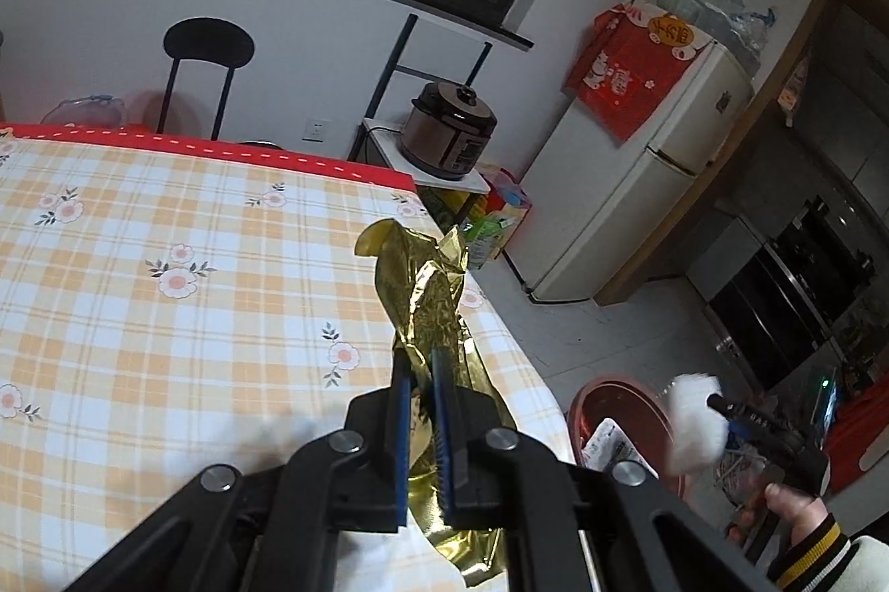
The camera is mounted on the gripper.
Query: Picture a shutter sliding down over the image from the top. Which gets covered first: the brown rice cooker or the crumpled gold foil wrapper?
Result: the brown rice cooker
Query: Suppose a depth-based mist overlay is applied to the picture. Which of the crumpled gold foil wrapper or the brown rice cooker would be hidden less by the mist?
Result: the crumpled gold foil wrapper
